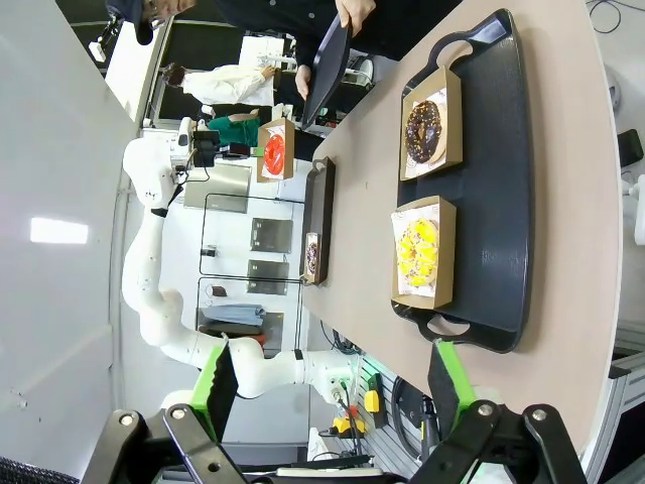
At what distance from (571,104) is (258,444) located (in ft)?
16.188

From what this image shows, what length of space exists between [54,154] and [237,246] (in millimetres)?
2546

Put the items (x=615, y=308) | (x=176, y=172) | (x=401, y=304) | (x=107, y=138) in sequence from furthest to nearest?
(x=107, y=138)
(x=176, y=172)
(x=401, y=304)
(x=615, y=308)

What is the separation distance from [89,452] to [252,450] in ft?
6.853

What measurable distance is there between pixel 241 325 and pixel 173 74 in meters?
2.946

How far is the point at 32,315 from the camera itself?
1.979 meters

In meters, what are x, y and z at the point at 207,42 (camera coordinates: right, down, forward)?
(-1.630, -2.809, 4.219)

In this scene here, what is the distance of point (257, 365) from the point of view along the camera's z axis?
1.057 metres

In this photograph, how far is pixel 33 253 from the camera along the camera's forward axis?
1999 mm

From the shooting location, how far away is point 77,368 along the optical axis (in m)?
2.702

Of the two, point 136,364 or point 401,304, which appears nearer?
point 401,304

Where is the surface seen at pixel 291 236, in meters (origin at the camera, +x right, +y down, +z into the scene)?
(-0.456, -0.179, 4.650)

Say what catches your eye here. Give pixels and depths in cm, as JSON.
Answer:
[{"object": "yellow donut", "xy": [418, 251], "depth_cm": 47.7}, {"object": "chocolate donut", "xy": [423, 130], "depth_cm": 48.6}]

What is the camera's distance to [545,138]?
31.1 centimetres

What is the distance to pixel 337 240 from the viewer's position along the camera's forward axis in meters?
0.974

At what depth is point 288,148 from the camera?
774 mm

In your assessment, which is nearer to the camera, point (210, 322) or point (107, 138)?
point (107, 138)

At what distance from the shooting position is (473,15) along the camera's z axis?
0.420 metres
